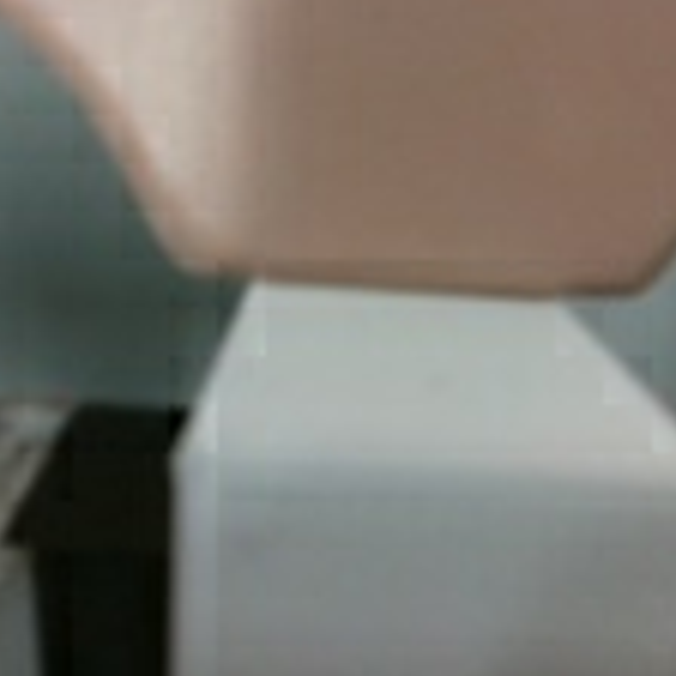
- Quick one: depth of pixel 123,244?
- 16 cm
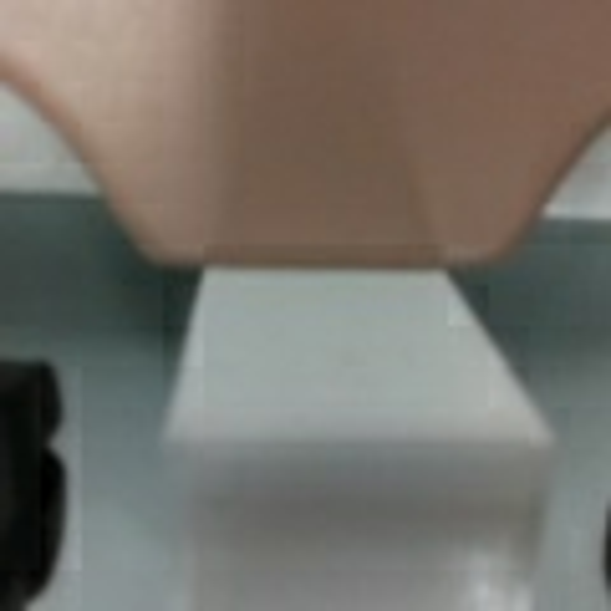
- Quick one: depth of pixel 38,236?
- 11 cm
